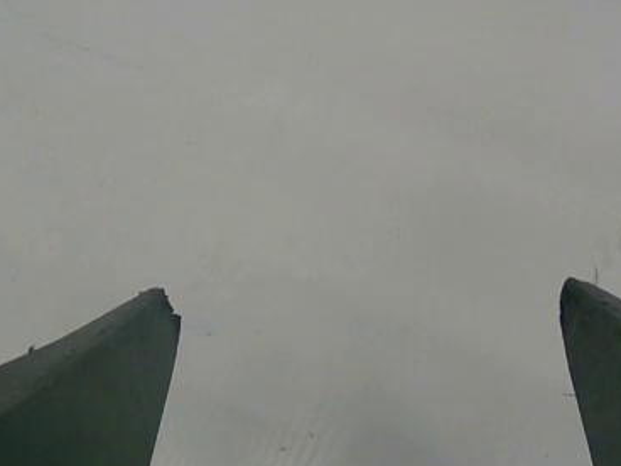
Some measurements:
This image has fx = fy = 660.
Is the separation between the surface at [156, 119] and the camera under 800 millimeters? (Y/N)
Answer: Y
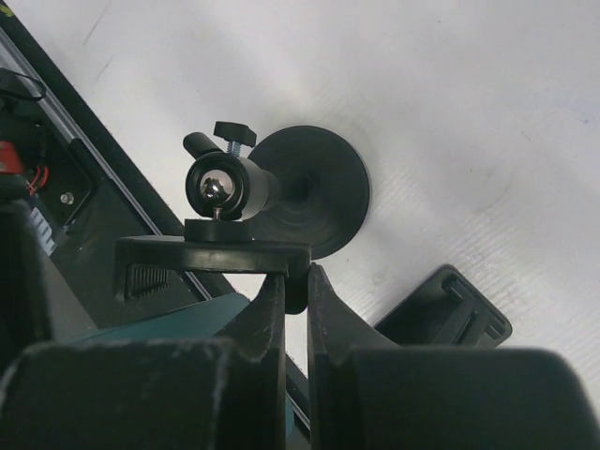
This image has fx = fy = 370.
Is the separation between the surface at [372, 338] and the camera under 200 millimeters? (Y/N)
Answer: Y
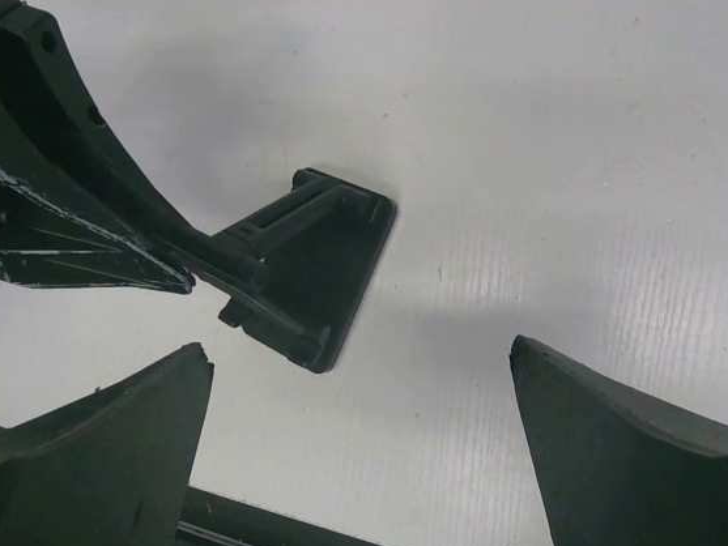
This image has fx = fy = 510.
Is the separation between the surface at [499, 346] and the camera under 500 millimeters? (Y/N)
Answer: Y
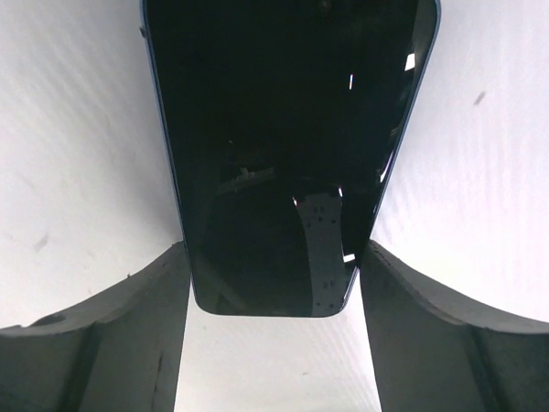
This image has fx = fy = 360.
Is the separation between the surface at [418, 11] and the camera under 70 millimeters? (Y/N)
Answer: N
